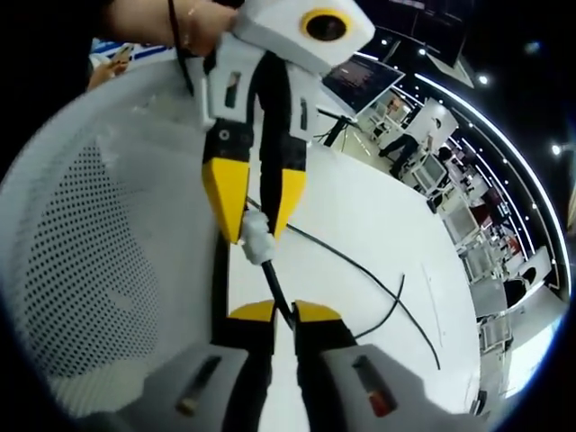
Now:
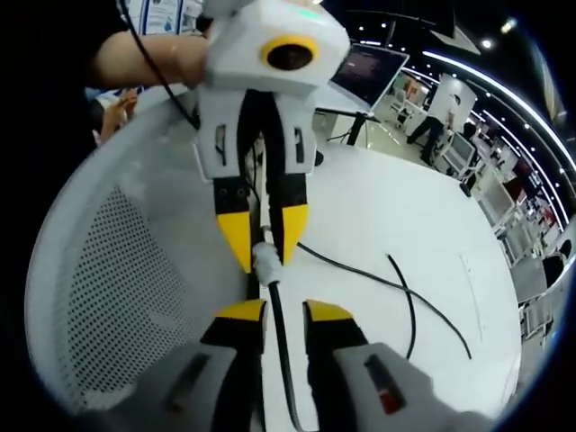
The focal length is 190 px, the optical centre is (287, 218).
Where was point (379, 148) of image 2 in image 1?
[352, 155]
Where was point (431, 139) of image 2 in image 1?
[403, 155]
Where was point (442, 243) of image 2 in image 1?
[405, 250]
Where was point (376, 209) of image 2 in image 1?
[346, 209]
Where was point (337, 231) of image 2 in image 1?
[308, 224]
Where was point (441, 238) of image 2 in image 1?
[405, 246]
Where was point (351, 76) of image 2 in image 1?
[342, 81]
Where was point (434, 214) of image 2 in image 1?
[400, 223]
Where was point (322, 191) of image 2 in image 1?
hidden
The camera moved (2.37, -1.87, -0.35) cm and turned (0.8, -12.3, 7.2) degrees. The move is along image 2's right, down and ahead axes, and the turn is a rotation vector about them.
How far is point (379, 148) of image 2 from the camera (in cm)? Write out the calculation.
Same point in image 1: (352, 155)
Lens distortion: too large to triangulate
Estimated depth ≈ 256.3 cm
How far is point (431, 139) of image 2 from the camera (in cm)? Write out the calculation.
Same point in image 1: (403, 155)
Lens distortion: too large to triangulate
Estimated depth ≈ 254.6 cm
